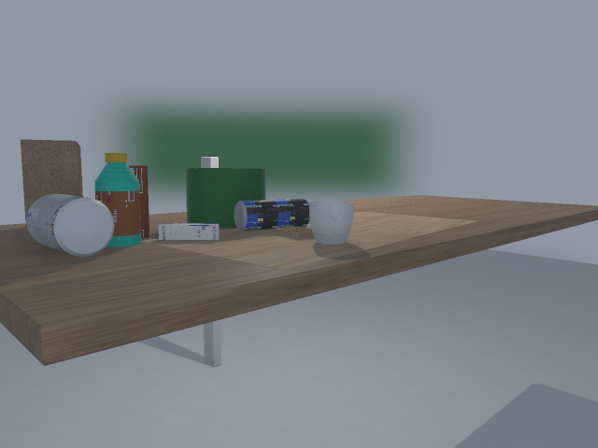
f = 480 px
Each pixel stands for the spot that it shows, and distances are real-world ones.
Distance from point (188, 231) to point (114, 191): 12.3 cm
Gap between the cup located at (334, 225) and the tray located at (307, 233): 2.1 cm
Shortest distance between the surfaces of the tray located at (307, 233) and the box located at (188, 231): 9.9 cm
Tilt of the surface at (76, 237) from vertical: 0 degrees
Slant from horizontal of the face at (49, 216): 67 degrees
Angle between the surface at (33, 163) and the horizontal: 90 degrees
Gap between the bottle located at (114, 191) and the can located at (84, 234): 0.7 cm
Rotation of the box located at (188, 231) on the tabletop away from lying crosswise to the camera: 3 degrees
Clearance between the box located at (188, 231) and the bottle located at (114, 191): 2.7 cm
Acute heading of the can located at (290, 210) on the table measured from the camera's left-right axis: 29 degrees
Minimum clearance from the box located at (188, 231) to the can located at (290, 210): 7.2 cm
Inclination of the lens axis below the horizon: 7 degrees
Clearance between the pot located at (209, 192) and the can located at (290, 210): 1.3 cm
